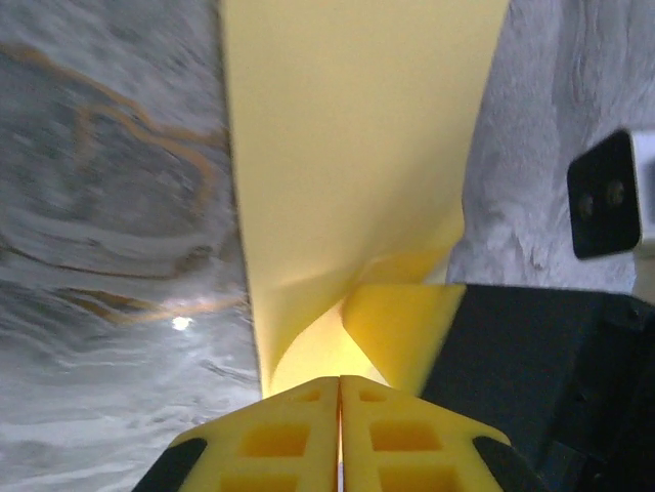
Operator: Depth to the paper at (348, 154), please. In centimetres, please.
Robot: 11.3 cm
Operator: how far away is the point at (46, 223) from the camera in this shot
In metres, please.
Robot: 0.072 m
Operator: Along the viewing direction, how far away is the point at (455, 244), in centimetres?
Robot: 17.7 cm
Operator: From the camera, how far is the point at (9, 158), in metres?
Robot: 0.065 m
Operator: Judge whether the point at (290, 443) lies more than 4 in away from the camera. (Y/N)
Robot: N
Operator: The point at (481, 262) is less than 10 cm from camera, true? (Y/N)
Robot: N
